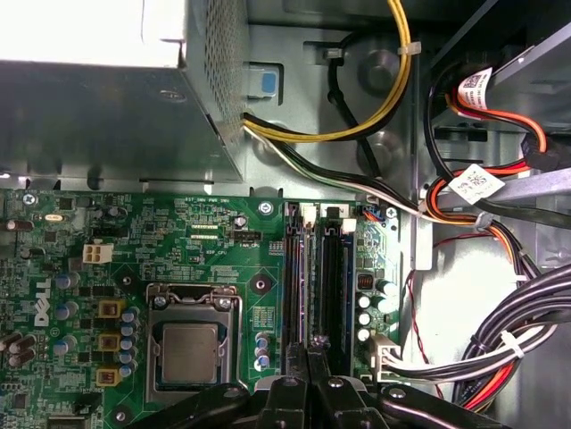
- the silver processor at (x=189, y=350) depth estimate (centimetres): 19
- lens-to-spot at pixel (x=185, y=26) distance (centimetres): 6
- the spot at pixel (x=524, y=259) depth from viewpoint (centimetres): 17
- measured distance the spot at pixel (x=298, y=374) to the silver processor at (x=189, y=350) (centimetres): 10
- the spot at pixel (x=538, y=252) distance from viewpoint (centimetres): 17
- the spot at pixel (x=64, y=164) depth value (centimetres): 16
